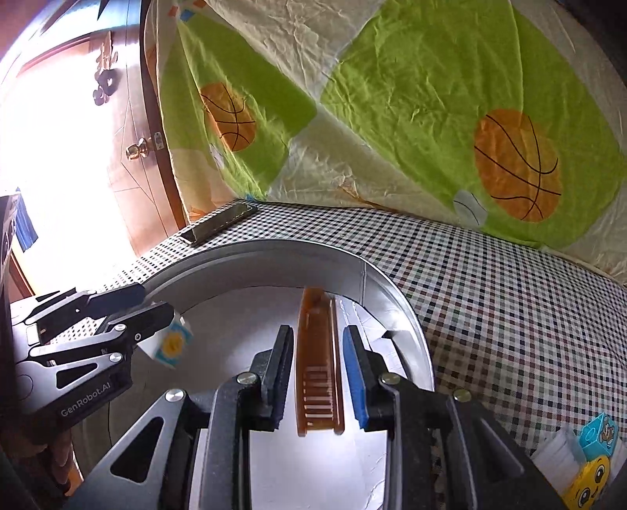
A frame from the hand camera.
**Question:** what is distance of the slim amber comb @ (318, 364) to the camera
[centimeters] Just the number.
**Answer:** 10.9

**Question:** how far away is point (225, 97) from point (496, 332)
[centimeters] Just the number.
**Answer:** 56.7

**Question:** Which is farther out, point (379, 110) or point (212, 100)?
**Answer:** point (212, 100)

